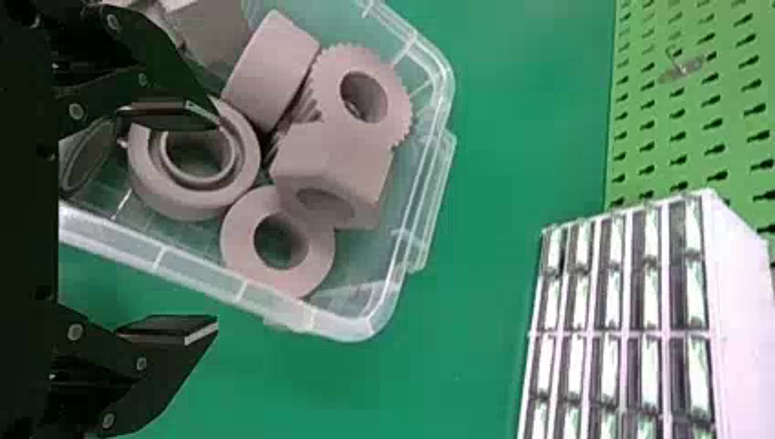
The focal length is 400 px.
### When handing tools across in bottom-to-top image order, which of the toothed gear or the gray hex nut at (x=329, y=171) passes over last?
The toothed gear.

### If fog creeps into the image from the bottom edge, which of the toothed gear or the gray hex nut at (x=329, y=171) is swallowed first?
The gray hex nut.

